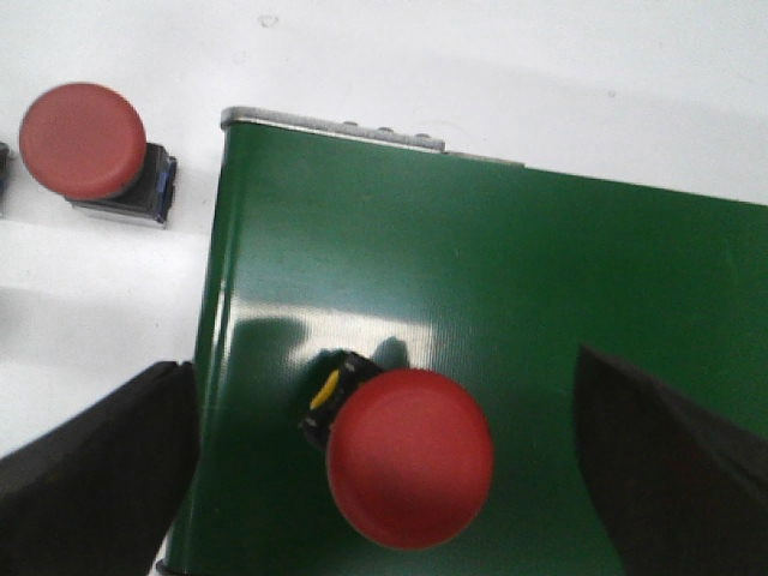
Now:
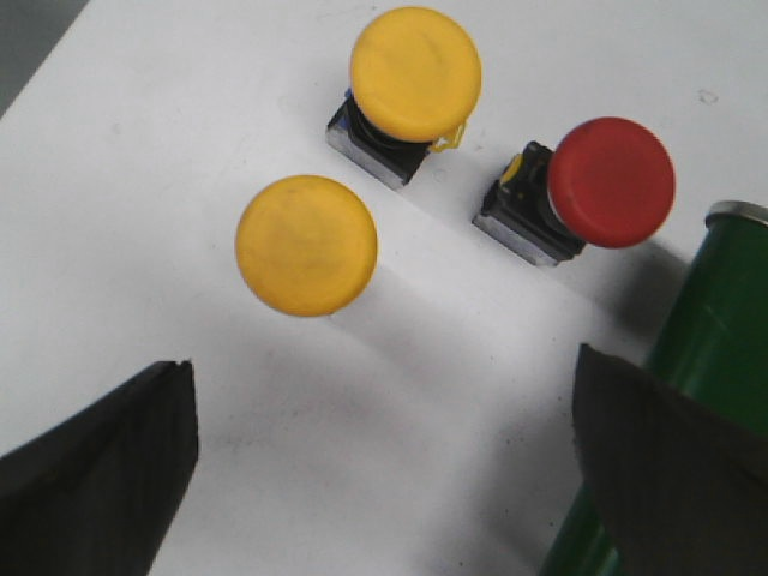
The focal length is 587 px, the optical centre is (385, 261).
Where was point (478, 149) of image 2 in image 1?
hidden
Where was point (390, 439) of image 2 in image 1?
hidden
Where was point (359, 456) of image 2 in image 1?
hidden
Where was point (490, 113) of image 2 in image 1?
hidden
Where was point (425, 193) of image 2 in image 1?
[34, 210]
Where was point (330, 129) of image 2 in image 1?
out of view
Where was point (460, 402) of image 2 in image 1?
hidden
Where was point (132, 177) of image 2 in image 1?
out of view
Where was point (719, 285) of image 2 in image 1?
[230, 185]
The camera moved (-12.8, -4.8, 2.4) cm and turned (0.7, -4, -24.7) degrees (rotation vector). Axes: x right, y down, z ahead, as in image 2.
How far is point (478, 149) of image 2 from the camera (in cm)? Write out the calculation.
In image 1: hidden, so can't triangulate
Estimated depth ≈ 24.7 cm
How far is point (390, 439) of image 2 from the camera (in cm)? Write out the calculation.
In image 1: hidden, so can't triangulate
Estimated depth ≈ 23.2 cm
